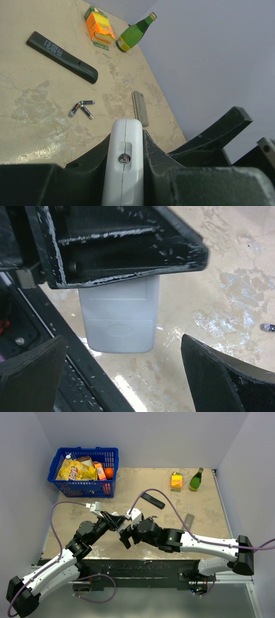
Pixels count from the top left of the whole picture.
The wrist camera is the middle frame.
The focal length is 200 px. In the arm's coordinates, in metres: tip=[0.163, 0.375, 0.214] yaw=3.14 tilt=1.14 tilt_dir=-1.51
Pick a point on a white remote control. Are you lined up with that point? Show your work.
White remote control: at (119, 318)
Going straight down, the gripper lands at: (122, 339)
Error right in the image: about 0.001 m
Error up in the image: about 0.012 m
Image right, in the arm's axes = (cos(yaw), sin(yaw)) = (cos(3.14), sin(3.14)) = (-1.000, 0.002)
Image up, in the arm's axes = (-sin(yaw), cos(yaw)) = (-0.002, -1.000)
Move = error right * image right + error up * image up = 0.001 * (-1.000, 0.002) + 0.012 * (-0.002, -1.000) = (-0.001, -0.012) m
Target = tip + move = (0.163, 0.375) + (-0.001, -0.012) = (0.162, 0.363) m
Distance to move = sqrt((-0.001)^2 + (-0.012)^2) = 0.012 m
Lined up (within 0.02 m)? 0.012 < 0.02, so yes
